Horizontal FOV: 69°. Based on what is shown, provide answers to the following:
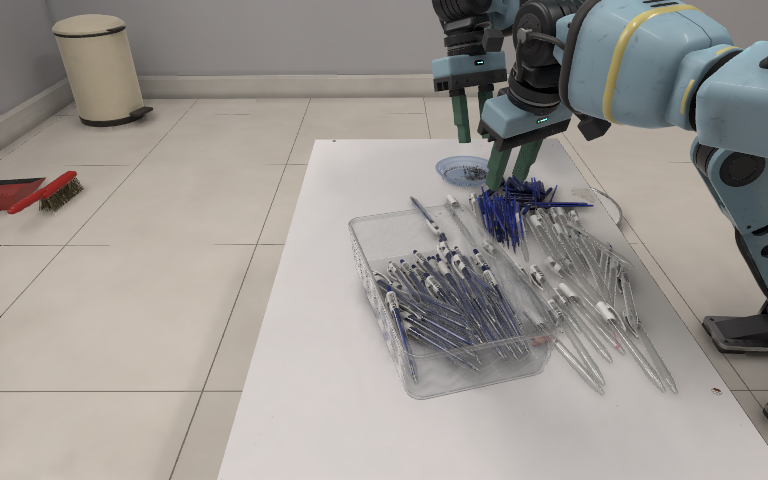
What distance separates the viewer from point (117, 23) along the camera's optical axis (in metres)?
2.074

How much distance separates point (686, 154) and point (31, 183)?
6.998ft

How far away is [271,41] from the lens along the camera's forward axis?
2351 millimetres

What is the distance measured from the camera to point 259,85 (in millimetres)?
2437

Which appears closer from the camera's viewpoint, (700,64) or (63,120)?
(700,64)

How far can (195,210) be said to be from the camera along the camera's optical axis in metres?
1.601

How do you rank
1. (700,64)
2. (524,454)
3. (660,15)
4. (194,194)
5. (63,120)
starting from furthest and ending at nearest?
(63,120), (194,194), (524,454), (660,15), (700,64)

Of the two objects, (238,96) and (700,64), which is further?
(238,96)

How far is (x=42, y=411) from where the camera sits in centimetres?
98.3

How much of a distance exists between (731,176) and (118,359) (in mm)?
1149

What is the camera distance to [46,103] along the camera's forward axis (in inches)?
88.78

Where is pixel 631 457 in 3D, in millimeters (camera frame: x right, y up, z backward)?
(224, -197, -502)

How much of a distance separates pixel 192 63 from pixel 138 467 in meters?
1.939

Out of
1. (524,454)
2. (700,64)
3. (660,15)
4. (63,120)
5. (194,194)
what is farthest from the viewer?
(63,120)

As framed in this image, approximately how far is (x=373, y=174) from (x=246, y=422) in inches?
22.31

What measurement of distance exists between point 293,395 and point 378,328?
133 mm

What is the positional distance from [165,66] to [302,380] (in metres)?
2.211

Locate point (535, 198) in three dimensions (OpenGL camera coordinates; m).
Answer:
(0.241, 0.066, -0.883)

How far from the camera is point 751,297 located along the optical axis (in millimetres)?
1241

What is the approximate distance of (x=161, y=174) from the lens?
1.808 meters

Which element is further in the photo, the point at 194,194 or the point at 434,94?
the point at 434,94

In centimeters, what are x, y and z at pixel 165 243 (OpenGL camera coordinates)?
(-57.1, -0.9, -145.1)

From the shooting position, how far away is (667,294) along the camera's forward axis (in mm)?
1253
